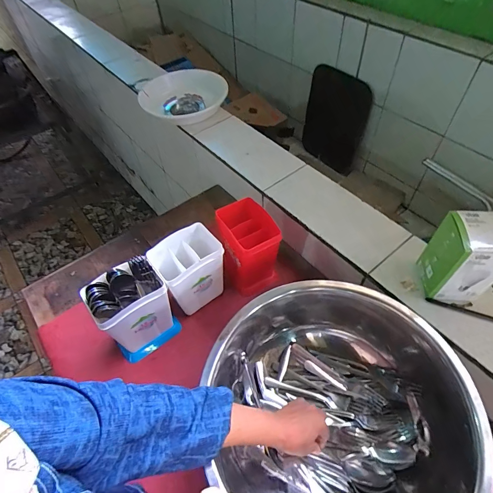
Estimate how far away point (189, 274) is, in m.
0.60
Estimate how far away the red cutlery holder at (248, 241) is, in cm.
68.7
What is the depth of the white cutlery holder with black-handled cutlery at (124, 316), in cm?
59.9
